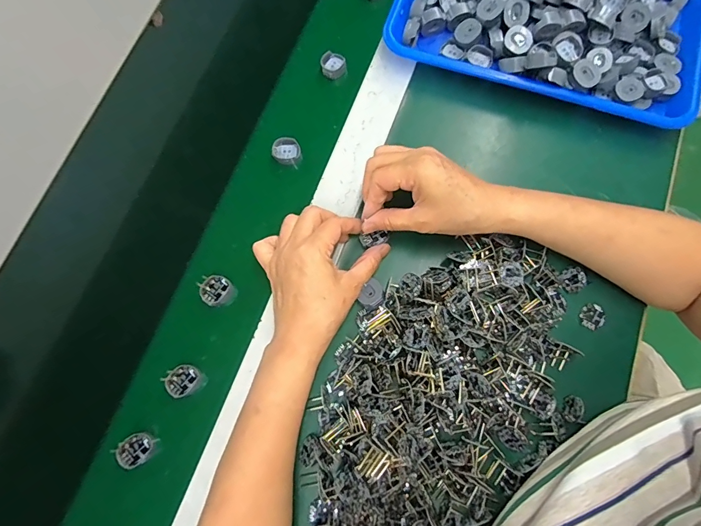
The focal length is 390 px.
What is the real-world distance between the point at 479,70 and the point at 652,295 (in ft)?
0.906

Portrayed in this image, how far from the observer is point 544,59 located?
366 mm

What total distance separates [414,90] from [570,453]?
1.257ft

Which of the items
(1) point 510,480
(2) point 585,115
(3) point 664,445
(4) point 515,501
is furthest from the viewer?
(2) point 585,115

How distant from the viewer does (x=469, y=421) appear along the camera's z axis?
333 mm

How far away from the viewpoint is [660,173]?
0.396 m

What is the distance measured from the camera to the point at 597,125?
399mm

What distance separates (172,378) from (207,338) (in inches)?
2.05

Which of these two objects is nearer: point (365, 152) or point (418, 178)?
point (418, 178)

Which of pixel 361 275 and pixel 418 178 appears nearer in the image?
pixel 418 178

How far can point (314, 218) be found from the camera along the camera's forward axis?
0.368 meters

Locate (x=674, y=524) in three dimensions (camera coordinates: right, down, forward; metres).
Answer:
(0.195, 0.157, 0.221)

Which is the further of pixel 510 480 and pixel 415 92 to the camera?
pixel 415 92

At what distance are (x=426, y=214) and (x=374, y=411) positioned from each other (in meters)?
0.172

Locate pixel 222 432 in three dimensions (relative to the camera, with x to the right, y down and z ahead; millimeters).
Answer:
(-113, 151, 361)

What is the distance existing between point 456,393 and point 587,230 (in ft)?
0.582

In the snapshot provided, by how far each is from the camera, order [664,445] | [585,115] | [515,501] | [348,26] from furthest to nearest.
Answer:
[348,26] > [585,115] > [515,501] > [664,445]

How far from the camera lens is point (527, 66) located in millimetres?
381

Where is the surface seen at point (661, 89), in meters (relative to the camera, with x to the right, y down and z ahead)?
(0.317, -0.178, 0.376)

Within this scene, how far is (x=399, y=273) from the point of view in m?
0.398

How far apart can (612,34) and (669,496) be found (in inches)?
16.62

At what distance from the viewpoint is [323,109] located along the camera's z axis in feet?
1.474

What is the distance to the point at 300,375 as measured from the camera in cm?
32.1
